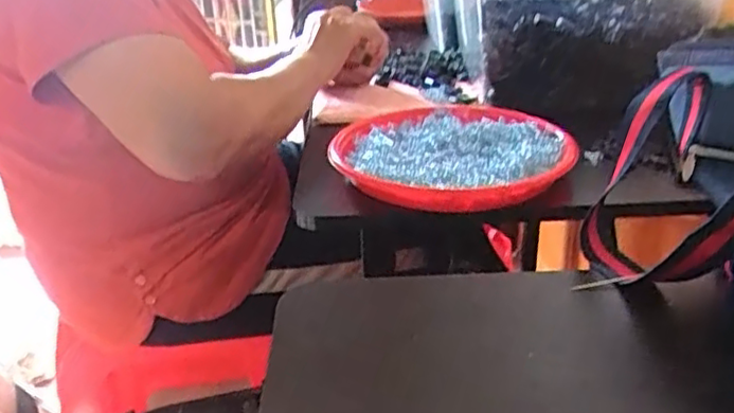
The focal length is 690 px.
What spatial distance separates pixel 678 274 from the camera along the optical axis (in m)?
0.464

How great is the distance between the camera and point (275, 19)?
2.446m

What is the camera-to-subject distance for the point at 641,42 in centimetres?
78.7

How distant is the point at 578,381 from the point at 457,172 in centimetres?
30.1

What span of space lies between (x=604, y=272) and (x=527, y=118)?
0.293 meters

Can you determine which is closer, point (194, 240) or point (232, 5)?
point (194, 240)

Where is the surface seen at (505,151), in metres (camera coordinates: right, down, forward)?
(0.142, -0.056, 0.704)

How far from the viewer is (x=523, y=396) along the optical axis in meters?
0.407

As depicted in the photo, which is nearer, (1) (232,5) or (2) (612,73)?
(2) (612,73)

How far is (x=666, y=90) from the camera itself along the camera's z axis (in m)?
0.481

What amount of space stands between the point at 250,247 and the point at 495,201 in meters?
0.396

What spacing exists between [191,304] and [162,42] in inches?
12.69

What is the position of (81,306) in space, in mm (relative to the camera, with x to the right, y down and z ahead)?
(-376, 132, 923)

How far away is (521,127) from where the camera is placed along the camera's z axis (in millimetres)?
761

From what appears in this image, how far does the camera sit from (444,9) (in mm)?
1153

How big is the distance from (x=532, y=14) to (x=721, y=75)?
0.387m

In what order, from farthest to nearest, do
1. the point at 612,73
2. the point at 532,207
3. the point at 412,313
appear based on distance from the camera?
the point at 612,73, the point at 532,207, the point at 412,313

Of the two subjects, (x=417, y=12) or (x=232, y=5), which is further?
(x=232, y=5)

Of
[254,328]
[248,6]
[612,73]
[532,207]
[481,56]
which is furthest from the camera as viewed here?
[248,6]

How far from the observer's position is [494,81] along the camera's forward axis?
2.831ft

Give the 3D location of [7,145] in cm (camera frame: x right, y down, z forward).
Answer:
(-41.2, -7.0, 80.6)

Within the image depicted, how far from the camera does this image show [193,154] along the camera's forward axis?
29.23 inches

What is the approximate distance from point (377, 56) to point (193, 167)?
373 mm
